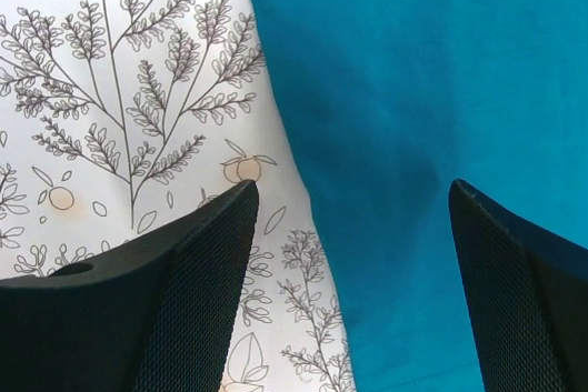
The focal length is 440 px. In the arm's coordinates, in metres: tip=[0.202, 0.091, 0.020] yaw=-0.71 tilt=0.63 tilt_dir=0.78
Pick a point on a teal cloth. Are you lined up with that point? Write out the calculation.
Teal cloth: at (490, 22)
Going straight down, the gripper lands at: (350, 178)
Error right in the image ≈ 0.047 m
Error up in the image ≈ 0.055 m
Image right, in the arm's axes = (cos(yaw), sin(yaw)) = (cos(-0.71), sin(-0.71)) = (0.758, -0.652)
Image up, in the arm's axes = (-sin(yaw), cos(yaw)) = (0.652, 0.758)
Move = error right * image right + error up * image up = 0.047 * (0.758, -0.652) + 0.055 * (0.652, 0.758) = (0.071, 0.011) m
New position = tip + move = (0.202, 0.091) + (0.071, 0.011) = (0.273, 0.102) m
Length of the move = sqrt(0.071^2 + 0.011^2) = 0.072 m
Lined up (within 0.02 m)? 0.072 >= 0.02, so no
